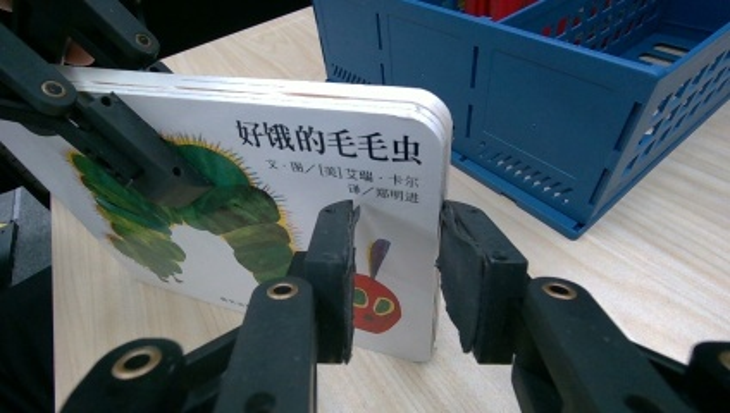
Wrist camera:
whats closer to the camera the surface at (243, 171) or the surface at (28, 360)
Closer: the surface at (243, 171)
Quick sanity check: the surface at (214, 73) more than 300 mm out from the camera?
Yes.
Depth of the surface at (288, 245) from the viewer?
About 138 mm.
